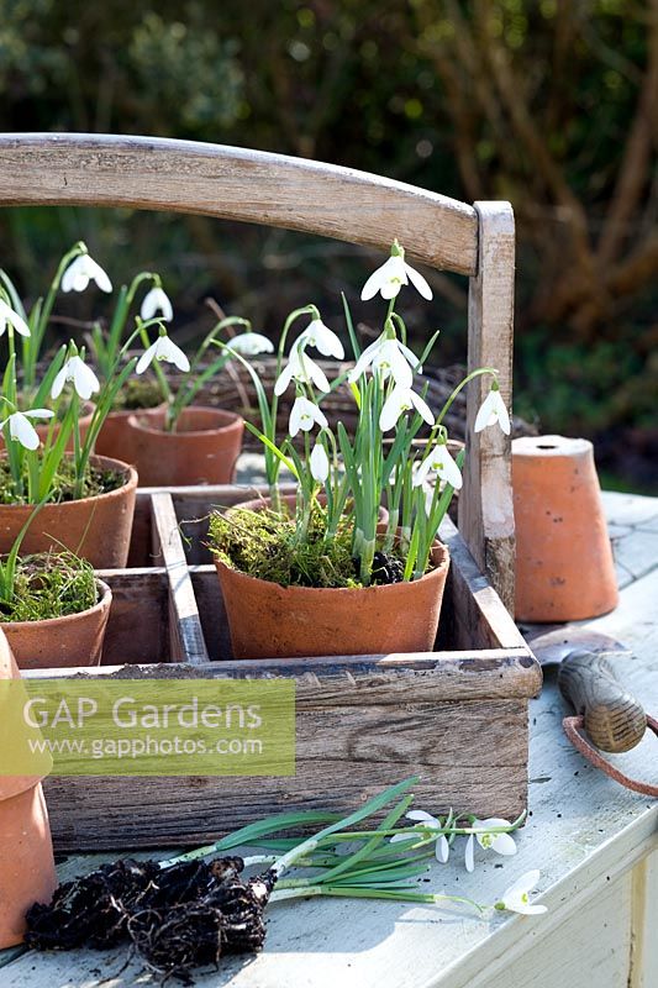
I'd like to know the distance between the terracotta pot at (331,615) and the snowdrop stem at (370,895). -> 12.7 cm or so.
Does pixel (147,169) or the cut snowdrop bunch at (245,898) sit farther from the camera? -> Pixel (147,169) lies farther out.
What distance is the snowdrop stem at (370,895) from the camera at? -> Somewhere near 81.8 cm.
Who is nearer to the camera, pixel (601,705) or pixel (564,453)? -> The nearer one is pixel (601,705).
